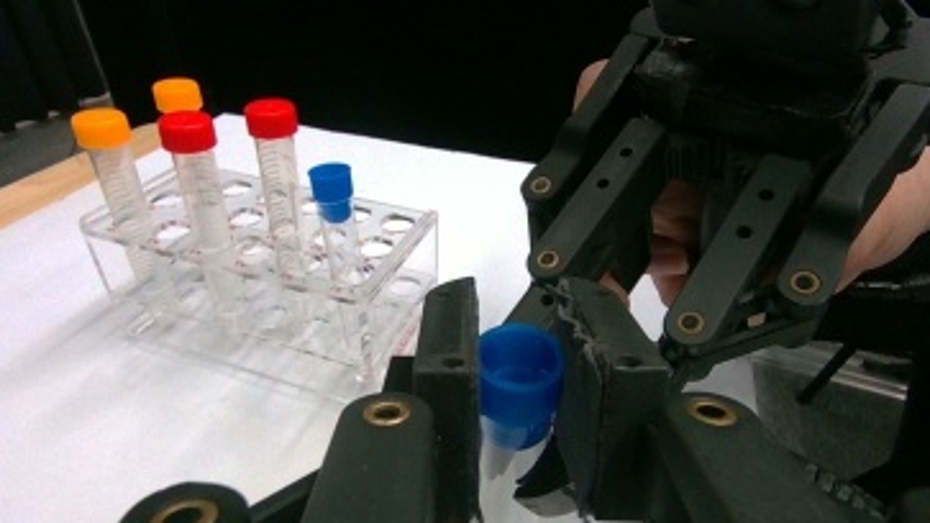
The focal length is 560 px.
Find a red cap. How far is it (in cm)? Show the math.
Position in the image: (185, 126)
Opposite edges: (160, 132), (213, 132)
Apparent span = 213 - 160 = 53 px
Real span: about 2.0 cm
Depth = focal length * real span / apparent span = 560 * 2.0 / 53 = 21.1 cm
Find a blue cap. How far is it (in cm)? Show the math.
Position in the image: (329, 175)
Opposite edges: (328, 165), (336, 221)
Apparent span = sqrt((336 - 328)^2 + (221 - 165)^2) = 57 px
Real span: about 2.1 cm
Depth = focal length * real span / apparent span = 560 * 2.1 / 57 = 20.6 cm
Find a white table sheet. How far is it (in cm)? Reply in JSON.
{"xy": [78, 419], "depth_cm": 25.9}
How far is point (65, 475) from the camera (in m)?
0.235
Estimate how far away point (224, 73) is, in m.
1.215
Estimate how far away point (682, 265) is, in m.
0.173
